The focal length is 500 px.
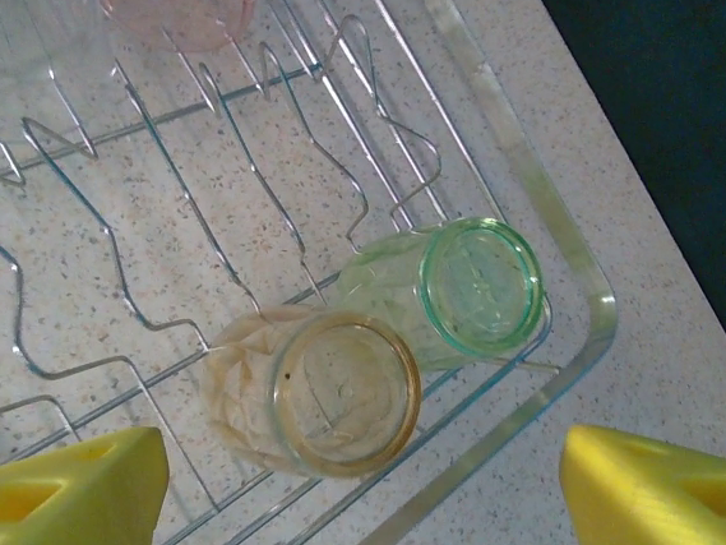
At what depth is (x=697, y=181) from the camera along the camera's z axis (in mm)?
381

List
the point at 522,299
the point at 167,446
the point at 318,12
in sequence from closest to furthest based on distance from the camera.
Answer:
1. the point at 522,299
2. the point at 167,446
3. the point at 318,12

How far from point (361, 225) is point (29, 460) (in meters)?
0.237

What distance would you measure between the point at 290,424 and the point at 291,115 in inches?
7.90

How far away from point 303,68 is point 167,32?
0.083 metres

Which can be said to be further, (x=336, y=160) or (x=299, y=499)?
(x=336, y=160)

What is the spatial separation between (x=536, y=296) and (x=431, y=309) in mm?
47

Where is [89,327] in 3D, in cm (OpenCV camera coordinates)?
(-12.8, 2.6, 23.2)

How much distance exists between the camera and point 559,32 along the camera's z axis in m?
0.413

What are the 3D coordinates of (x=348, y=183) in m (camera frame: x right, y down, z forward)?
(-0.009, -0.054, 0.303)

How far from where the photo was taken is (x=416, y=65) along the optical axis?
1.119 feet

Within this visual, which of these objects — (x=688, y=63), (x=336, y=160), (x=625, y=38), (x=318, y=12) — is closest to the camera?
(x=336, y=160)

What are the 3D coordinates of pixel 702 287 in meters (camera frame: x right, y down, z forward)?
(0.281, 0.013, 0.413)

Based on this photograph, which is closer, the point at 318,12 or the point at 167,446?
the point at 167,446

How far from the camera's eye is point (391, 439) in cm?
17.1

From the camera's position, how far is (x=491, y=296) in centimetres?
19.5

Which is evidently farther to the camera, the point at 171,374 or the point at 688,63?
the point at 688,63

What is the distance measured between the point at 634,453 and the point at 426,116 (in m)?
0.292

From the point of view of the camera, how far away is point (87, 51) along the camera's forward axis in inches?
10.07

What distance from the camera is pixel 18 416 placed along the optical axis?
0.700ft

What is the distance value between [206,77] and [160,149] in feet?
0.174

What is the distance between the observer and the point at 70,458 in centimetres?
7.7

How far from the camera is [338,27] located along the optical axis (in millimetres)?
323
